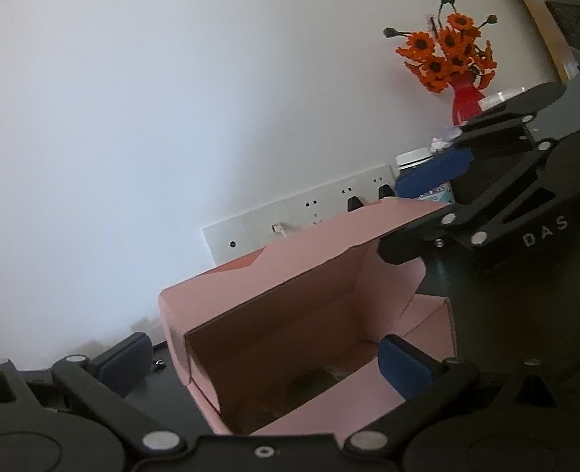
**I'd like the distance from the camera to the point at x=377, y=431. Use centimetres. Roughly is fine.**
roughly 6 cm

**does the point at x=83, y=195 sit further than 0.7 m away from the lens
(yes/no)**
no

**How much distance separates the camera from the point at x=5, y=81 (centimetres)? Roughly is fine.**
roughly 47 cm

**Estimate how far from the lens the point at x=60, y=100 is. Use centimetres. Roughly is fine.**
roughly 52 cm

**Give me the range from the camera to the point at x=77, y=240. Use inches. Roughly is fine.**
roughly 21 in

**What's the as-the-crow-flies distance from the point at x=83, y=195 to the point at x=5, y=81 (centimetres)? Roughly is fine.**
roughly 31 cm

